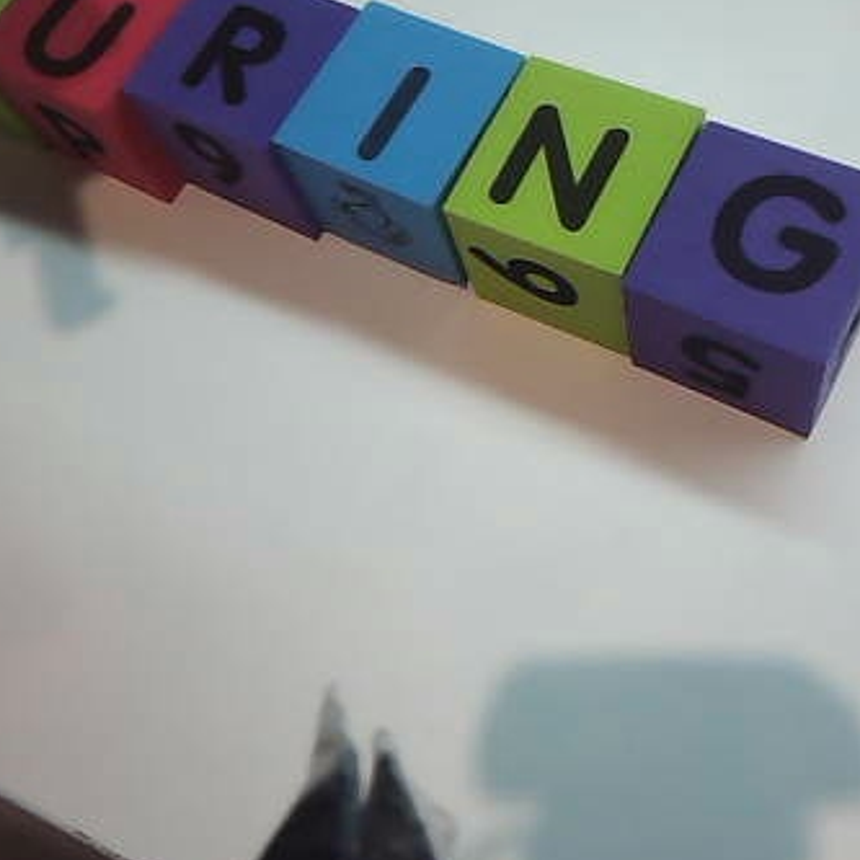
Along the approach direction, how far must the gripper still advance to reach the lime green block at <561, 189>?
8.0 inches.
Robot, how far forward along the gripper's axis is the red block at <68, 42> from your fingertips?
10.5 inches.
Is the lime green block at <561, 189> on the left or right of the gripper as seen in the photo?
Right.
Is the red block at <68, 42> positioned to the left or right of the gripper in this frame?
Left.
